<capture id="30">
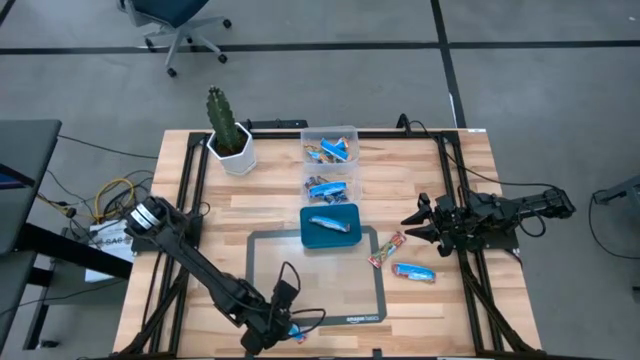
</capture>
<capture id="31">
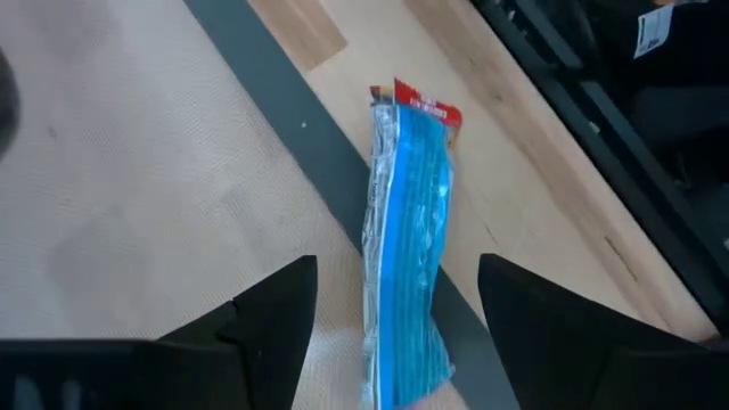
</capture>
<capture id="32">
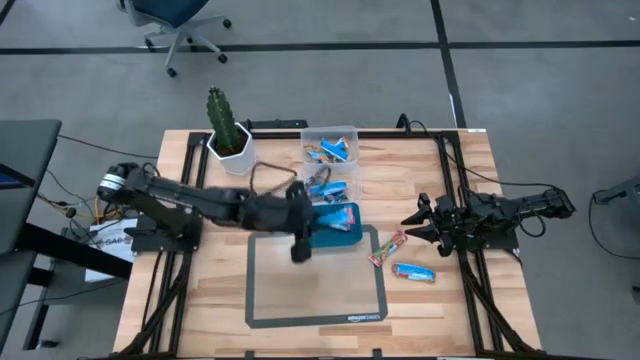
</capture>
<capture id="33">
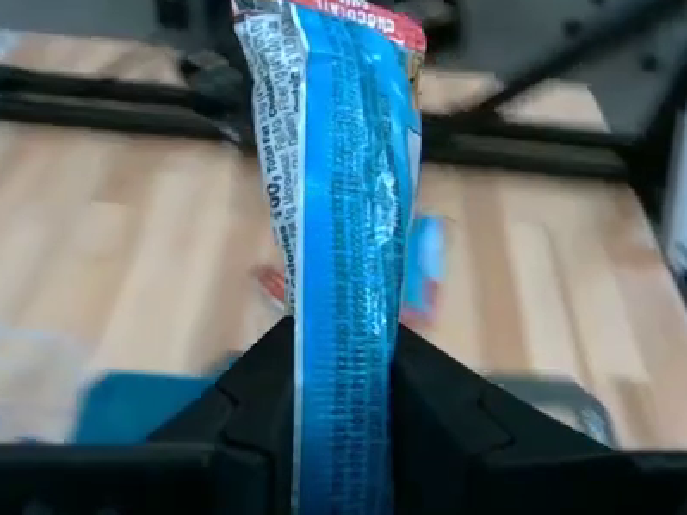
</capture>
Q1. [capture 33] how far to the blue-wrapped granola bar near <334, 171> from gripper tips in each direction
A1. left by 0.3 cm, then up by 3.6 cm, then back by 0.8 cm

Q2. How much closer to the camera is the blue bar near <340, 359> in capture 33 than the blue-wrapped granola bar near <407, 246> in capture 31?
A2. 4.7 cm

